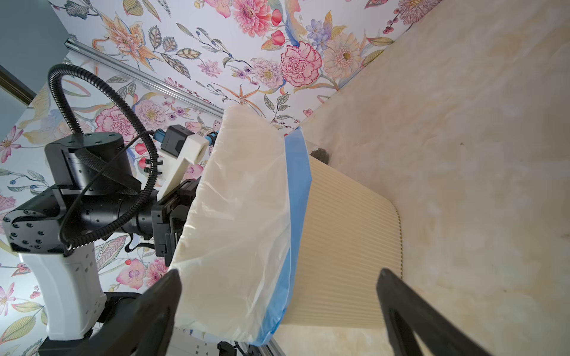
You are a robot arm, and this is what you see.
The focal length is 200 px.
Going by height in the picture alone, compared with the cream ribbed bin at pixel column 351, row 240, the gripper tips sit lower.
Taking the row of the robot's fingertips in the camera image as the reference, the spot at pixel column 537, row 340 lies below it.
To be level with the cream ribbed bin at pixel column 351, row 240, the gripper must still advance 12 centimetres.
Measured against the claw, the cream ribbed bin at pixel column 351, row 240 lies right.
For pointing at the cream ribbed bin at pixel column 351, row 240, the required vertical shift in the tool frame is down.
